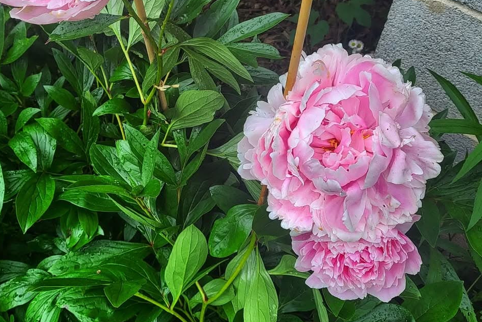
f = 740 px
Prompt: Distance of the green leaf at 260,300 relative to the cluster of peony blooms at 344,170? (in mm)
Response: ~183 mm

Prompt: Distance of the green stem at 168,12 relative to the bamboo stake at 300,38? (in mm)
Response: ~125 mm

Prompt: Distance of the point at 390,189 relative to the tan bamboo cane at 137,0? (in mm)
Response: ~267 mm

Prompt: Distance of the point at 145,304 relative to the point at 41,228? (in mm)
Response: ~184 mm

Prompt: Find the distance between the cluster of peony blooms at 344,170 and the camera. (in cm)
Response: Looks like 52.7 cm.

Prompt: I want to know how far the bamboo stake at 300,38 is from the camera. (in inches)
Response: About 21.7 in from the camera.

